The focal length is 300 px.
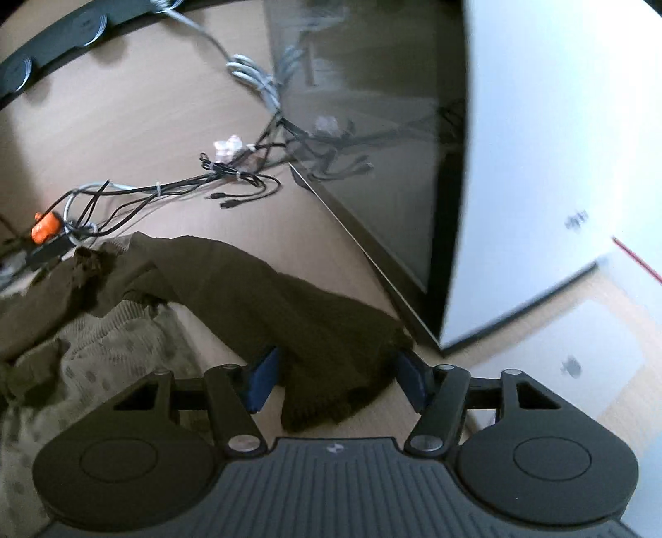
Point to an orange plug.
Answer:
(46,226)

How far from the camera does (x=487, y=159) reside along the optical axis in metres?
0.101

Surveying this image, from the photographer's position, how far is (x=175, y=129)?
380mm

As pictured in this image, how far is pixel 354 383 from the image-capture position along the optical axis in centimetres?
13.8

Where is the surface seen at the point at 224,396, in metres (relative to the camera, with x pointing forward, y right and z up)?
(0.075, -0.029, -0.030)

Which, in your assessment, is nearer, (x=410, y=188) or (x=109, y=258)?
(x=410, y=188)

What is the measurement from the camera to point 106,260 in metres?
0.249

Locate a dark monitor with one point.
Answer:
(372, 137)

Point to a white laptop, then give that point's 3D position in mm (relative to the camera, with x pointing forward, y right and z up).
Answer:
[596, 356], at (144, 168, -47)

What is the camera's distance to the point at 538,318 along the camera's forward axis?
0.176m

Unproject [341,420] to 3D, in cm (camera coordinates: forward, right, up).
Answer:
(14.1, 0.3, -6.6)

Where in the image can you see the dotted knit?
[112,339]

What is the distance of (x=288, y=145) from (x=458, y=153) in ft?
1.139

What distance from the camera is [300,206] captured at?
348 mm

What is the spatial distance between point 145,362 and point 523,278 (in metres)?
0.238

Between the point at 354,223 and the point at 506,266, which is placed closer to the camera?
the point at 506,266

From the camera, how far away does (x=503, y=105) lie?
88 millimetres

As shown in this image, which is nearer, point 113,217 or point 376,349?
point 376,349

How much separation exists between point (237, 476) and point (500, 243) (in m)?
0.136

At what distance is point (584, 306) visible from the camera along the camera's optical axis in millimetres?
176

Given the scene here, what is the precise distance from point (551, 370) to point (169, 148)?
52.0 centimetres
